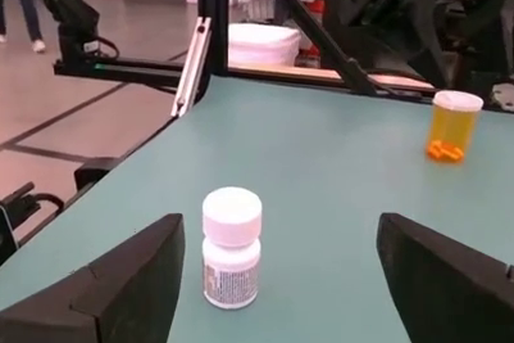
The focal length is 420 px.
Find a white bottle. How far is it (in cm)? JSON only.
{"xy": [231, 249], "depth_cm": 23.4}
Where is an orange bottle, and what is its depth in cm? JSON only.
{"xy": [455, 127], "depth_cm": 41.5}
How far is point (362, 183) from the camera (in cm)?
38.9
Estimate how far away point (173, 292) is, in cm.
9.4
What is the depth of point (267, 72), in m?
0.640
